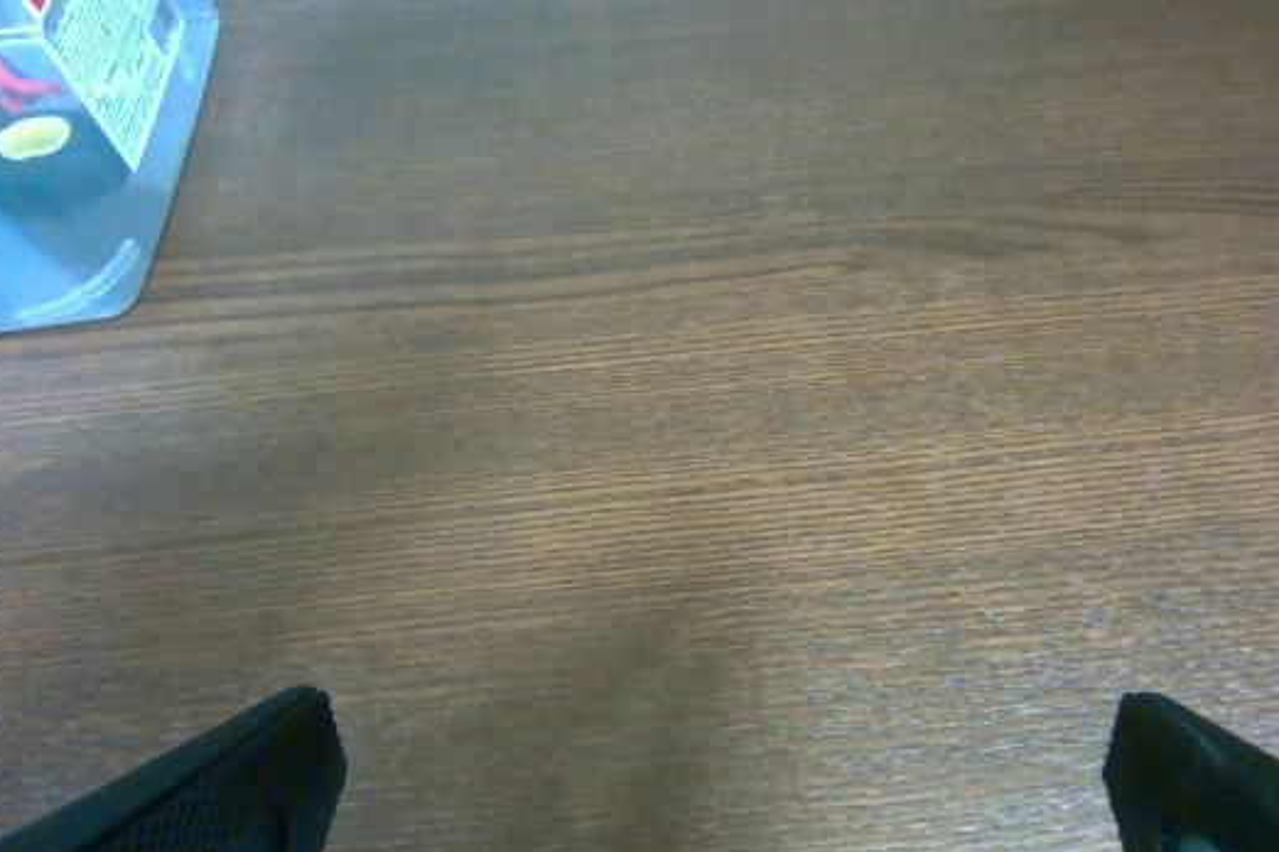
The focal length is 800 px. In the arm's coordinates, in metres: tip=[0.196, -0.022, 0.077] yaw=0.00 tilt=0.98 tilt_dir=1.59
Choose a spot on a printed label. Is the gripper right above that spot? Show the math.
Printed label: at (116, 45)
Going straight down, the gripper lands at: (728, 819)
Gap right in the image: about -0.190 m
Gap up in the image: about 0.210 m
Image right, in the arm's axes = (cos(yaw), sin(yaw)) = (cos(0.00), sin(0.00)) = (1.000, 0.000)
Image up, in the arm's axes = (-sin(yaw), cos(yaw)) = (0.000, 1.000)
Move = gap right * image right + gap up * image up = -0.190 * (1.000, 0.000) + 0.210 * (0.000, 1.000) = (-0.190, 0.210) m
Goal = tip + move = (0.196, -0.022) + (-0.190, 0.210) = (0.006, 0.188) m
Length of the move = sqrt((-0.190)^2 + 0.210^2) = 0.283 m
Lined up (within 0.02 m)? 0.283 >= 0.02, so no
